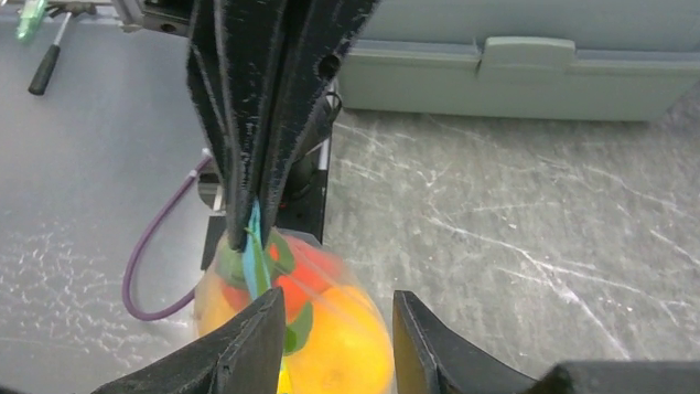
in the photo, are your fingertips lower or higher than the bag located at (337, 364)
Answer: Higher
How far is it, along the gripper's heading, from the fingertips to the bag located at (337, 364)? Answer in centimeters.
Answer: Around 3.9 cm
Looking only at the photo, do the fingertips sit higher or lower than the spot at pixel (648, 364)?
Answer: Higher
